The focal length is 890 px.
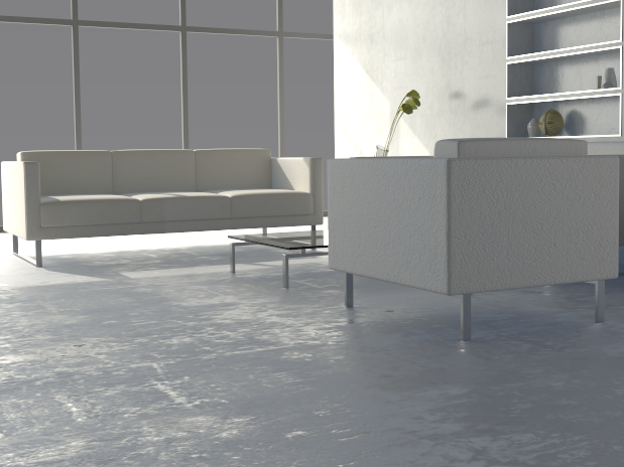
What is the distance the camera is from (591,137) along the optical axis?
4981 millimetres

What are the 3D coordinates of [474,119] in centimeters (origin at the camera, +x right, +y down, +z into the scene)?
(107, -75, 588)

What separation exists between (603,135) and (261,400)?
3.30 meters

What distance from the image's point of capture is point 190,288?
4134 millimetres

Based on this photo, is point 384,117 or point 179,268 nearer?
point 179,268

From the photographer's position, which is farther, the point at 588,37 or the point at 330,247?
the point at 588,37

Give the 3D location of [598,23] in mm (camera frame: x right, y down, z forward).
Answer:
(1660, -1219, 5167)

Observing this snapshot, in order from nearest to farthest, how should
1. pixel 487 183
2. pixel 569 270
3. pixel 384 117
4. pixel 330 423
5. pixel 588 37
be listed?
pixel 330 423 < pixel 487 183 < pixel 569 270 < pixel 588 37 < pixel 384 117

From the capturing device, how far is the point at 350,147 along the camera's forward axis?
288 inches

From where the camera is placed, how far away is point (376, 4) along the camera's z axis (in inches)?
270

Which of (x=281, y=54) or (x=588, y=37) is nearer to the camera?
(x=588, y=37)

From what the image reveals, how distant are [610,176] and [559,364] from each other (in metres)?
0.88

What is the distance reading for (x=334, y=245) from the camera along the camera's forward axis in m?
3.50

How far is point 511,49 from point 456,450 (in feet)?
13.6

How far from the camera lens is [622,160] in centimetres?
426

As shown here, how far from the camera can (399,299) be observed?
12.3ft

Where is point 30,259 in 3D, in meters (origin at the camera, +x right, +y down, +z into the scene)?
(-1.66, 0.15, 5.26)

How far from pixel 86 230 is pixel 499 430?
11.8 ft

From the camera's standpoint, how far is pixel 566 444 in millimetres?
1882

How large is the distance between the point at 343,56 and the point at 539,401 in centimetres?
548

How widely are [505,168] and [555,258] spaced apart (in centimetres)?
38

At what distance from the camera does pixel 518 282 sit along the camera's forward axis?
298 centimetres

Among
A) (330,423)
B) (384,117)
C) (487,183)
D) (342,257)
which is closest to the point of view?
(330,423)
